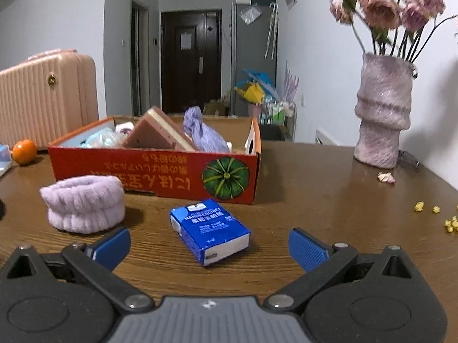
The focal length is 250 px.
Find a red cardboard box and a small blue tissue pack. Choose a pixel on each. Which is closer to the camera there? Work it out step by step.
Red cardboard box: pixel (157, 173), depth ≈ 31.1 cm
Small blue tissue pack: pixel (210, 230), depth ≈ 22.1 cm
Compare the depths: 22.1 < 31.1
Answer: small blue tissue pack
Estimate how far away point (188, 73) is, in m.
4.482
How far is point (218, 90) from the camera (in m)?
4.605
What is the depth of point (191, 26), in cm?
408.1
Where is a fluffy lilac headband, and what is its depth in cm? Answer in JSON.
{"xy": [84, 202], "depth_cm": 23.3}
